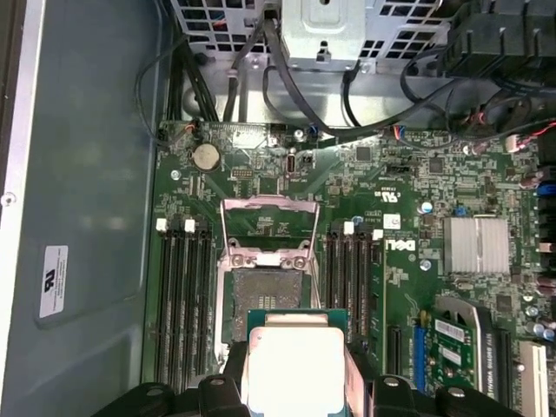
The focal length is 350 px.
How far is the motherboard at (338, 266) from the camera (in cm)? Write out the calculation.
True span ≈ 30.0 cm
Endpoints: (149, 253), (538, 280)
Span in the image = √((538 - 149)² + (280 - 253)²) = 390 px
Depth = focal length · true span / span in the image = 350 · 30.0 / 390 = 26.9 cm
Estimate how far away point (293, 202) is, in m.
0.210
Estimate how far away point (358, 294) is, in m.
0.258
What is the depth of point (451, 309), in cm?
22.1
